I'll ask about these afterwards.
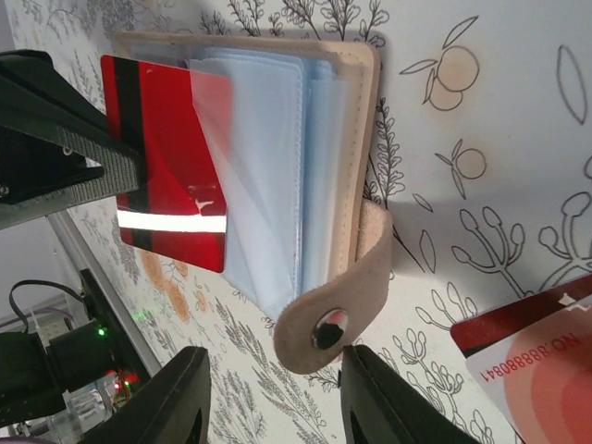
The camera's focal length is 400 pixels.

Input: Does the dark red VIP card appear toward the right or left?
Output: left
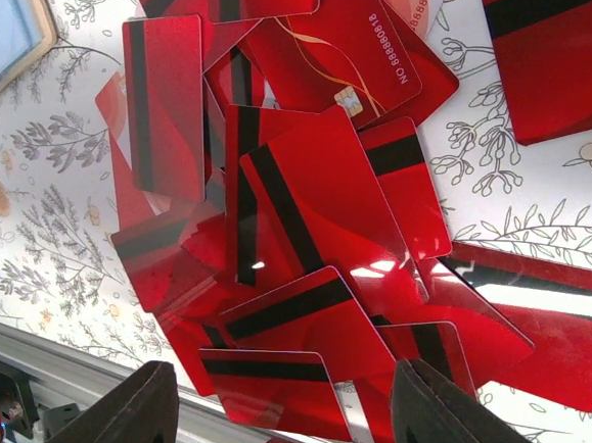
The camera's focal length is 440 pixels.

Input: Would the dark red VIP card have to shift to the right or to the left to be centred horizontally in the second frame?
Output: left
